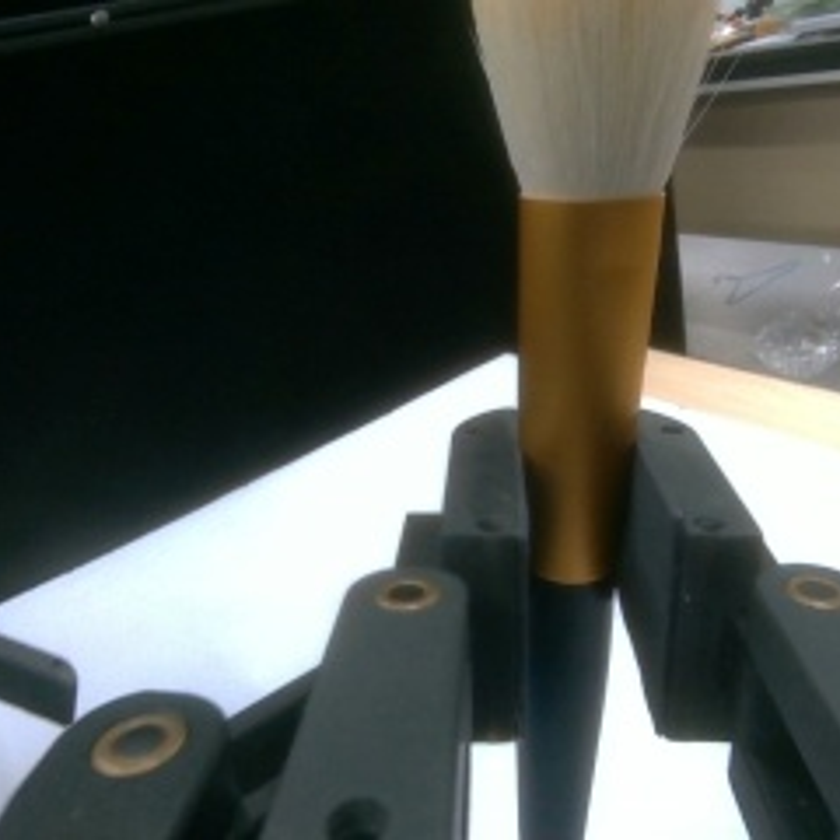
Query: If the camera panned left, would the brush at pixel <593, 61>'s distance from the centre of the view grow?
Result: yes
Query: If the picture stays fixed, which way must the frame move to put the brush at pixel <593, 61> in the centre, right or left?
Result: right
